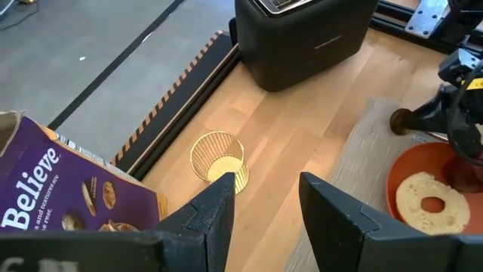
Seen from the camera, the purple box at x=61, y=188 lies at a depth of 21.3 centimetres.
In the plane normal to the approach direction, the tool must move to align with the purple box at x=61, y=188 by 17.1 centimetres to the left and 5.9 centimetres down.
